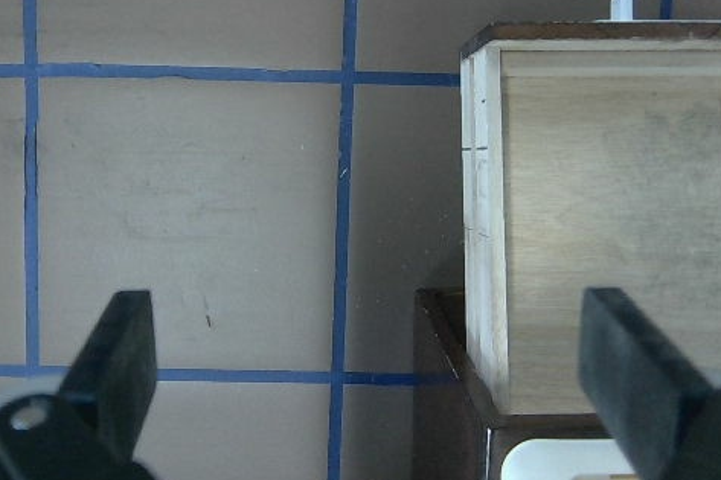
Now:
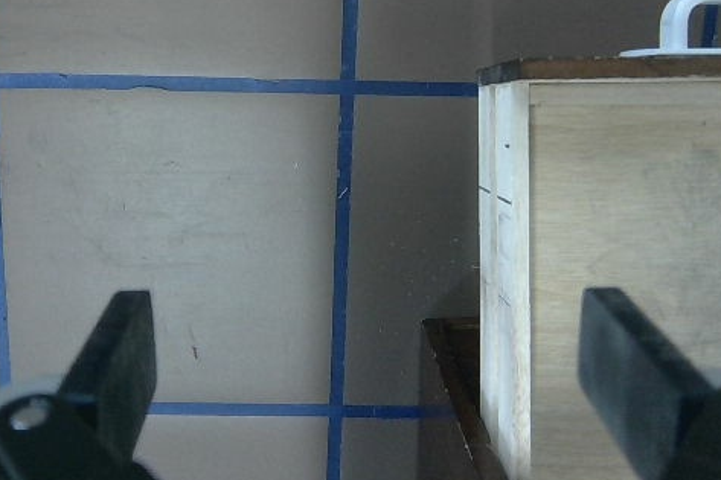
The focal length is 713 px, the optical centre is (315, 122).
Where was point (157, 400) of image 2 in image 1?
[173, 366]
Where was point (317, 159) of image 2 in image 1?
[321, 141]
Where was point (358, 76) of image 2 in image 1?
[358, 68]
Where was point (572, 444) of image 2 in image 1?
[548, 376]
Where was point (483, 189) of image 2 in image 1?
[465, 149]
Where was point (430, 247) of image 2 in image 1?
[422, 223]
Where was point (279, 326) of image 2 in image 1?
[286, 296]
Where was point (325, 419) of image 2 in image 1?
[327, 386]
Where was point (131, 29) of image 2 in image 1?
[159, 25]
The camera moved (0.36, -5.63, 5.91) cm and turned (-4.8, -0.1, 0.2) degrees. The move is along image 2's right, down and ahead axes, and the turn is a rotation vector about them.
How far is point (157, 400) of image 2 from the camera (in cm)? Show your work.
Same point in image 1: (173, 366)
Lens distortion: small
With the camera's turn undone = (173, 366) rotated by (4.8, 0.1, -0.2) degrees = (178, 301)
Shift in y = 301 - 400 = -99 px
Pixels from centre = 301 - 122 = 179 px
Depth = (focal length * move down - pixels from centre * move ahead) / shift = (713 * (-5.63) - 179 * 5.91) / (-99) = (-4014.19 - 1057.89) / (-99) = -5072.08 / (-99) = 51.2 cm
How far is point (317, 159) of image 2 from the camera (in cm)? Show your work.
Same point in image 1: (321, 141)
Lens distortion: small
With the camera's turn undone = (321, 141) rotated by (4.8, 0.1, -0.2) degrees = (322, 81)
Shift in y = 81 - 159 = -78 px
Pixels from centre = 81 - 122 = -41 px
Depth = (focal length * move down - pixels from centre * move ahead) / shift = (713 * (-5.63) - (-41) * 5.91) / (-78) = (-4014.19 - (-242.31)) / (-78) = -3771.88 / (-78) = 48.4 cm
